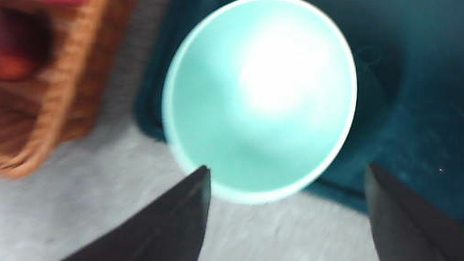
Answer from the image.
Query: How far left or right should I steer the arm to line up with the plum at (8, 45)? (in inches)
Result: Should be 8.6 in left.
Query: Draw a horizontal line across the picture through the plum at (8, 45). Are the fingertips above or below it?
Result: The fingertips appear below the plum at (8, 45) in the picture.
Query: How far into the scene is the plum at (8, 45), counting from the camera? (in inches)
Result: It's roughly 12.7 in from the lens.
